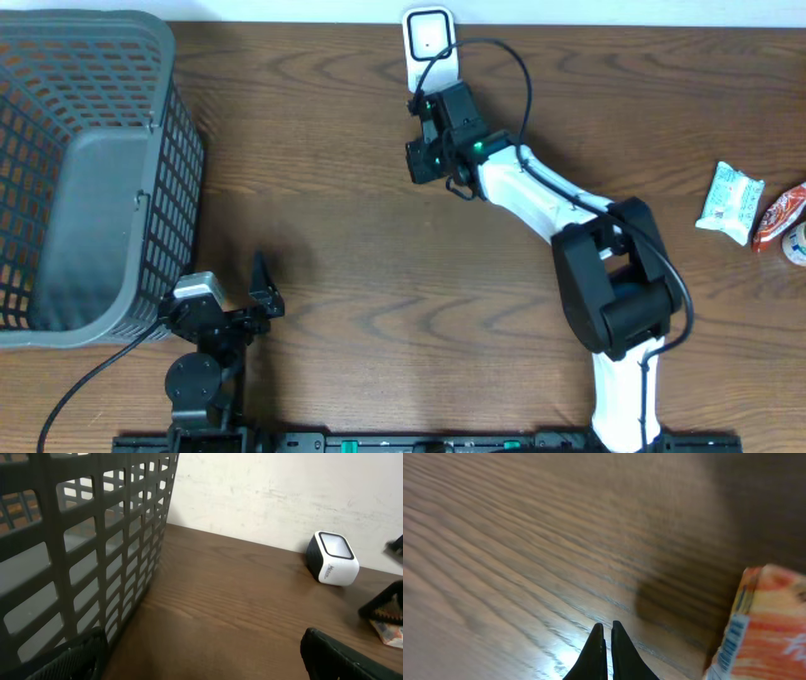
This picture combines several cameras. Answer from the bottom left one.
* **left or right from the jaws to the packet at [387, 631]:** right
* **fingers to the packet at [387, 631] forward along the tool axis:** 7.6 inches
